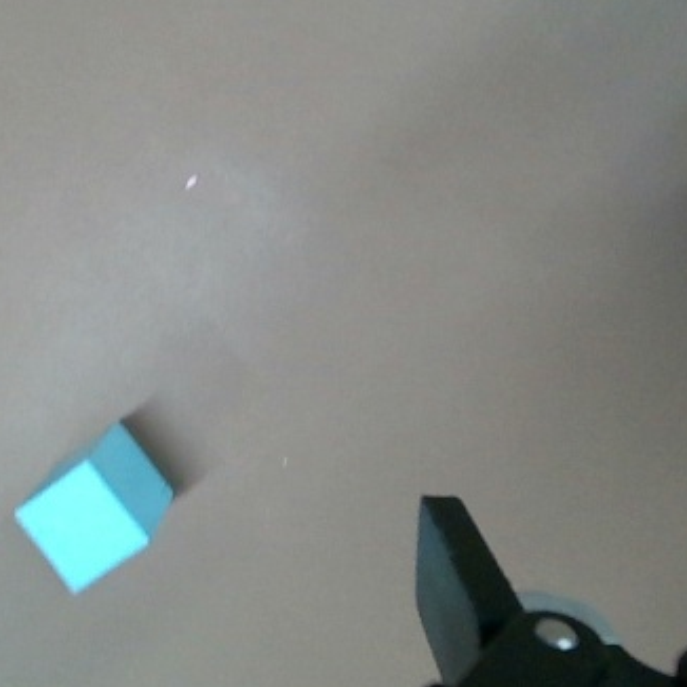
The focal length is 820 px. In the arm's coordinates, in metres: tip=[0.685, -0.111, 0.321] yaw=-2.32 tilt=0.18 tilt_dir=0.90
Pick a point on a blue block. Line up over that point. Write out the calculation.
Blue block: at (95, 511)
Where the gripper would land: (315, 278)
Gap right in the picture ≈ -0.120 m
Gap up in the picture ≈ -0.125 m
Picture right, in the arm's axes = (cos(yaw), sin(yaw)) = (cos(-2.32), sin(-2.32)) = (-0.681, -0.732)
Picture up, in the arm's axes = (-sin(yaw), cos(yaw)) = (0.732, -0.681)
Move = gap right × picture right + gap up × picture up = -0.120 × (-0.681, -0.732) + (-0.125) × (0.732, -0.681) = (-0.010, 0.173) m
Goal = tip + move = (0.685, -0.111) + (-0.010, 0.173) = (0.675, 0.062) m
Length of the move = √((-0.010)² + 0.173²) = 0.173 m
Lined up to begin with (within 0.02 m)? 0.173 ≥ 0.02, so no
